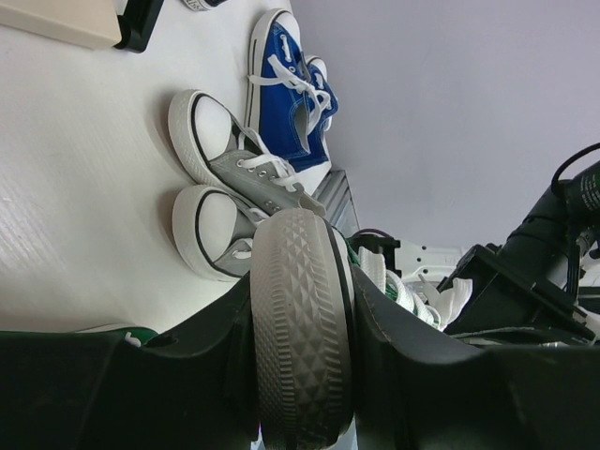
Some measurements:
If the camera moved only as far as the diamond-ribbed rubber sole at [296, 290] is away, would it still fall short of the grey shoe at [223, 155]?
Options: no | yes
yes
Using the usual image convention with the origin at the top-left corner, which has a greater row index: the grey shoe or the diamond-ribbed rubber sole?
Options: the diamond-ribbed rubber sole | the grey shoe
the diamond-ribbed rubber sole
